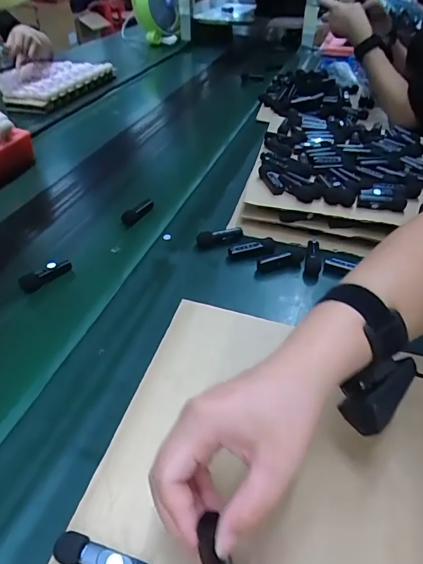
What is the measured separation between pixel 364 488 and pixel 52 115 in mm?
1026

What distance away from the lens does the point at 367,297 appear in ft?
0.949

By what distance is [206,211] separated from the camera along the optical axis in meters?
0.636

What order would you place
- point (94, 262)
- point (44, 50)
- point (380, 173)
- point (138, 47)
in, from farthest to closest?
1. point (138, 47)
2. point (44, 50)
3. point (380, 173)
4. point (94, 262)

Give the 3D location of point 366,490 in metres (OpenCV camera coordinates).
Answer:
(0.121, 0.163, 0.320)

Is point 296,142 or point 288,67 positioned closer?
point 296,142

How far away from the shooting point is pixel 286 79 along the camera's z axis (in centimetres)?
98.4

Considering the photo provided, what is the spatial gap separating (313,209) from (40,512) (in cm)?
44.8

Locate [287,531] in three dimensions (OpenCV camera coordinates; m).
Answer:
(0.055, 0.180, 0.295)

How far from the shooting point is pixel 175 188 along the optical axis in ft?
5.159

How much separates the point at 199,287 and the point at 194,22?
1.462 m

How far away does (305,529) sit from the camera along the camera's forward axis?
0.980 ft

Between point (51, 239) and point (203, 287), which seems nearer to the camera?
point (203, 287)

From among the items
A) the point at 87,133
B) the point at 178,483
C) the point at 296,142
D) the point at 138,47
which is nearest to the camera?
the point at 178,483

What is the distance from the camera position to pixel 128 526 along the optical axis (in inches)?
11.72

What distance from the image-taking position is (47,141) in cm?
133.5

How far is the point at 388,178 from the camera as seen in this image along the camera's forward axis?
1.959 feet

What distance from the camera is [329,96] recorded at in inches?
36.30

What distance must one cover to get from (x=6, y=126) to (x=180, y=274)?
46.7cm

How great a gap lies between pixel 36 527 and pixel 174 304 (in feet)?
0.784

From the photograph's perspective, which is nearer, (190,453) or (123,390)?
(190,453)

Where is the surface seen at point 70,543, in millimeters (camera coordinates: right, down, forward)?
(-93, 174, 273)

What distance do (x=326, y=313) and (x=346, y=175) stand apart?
37.2cm
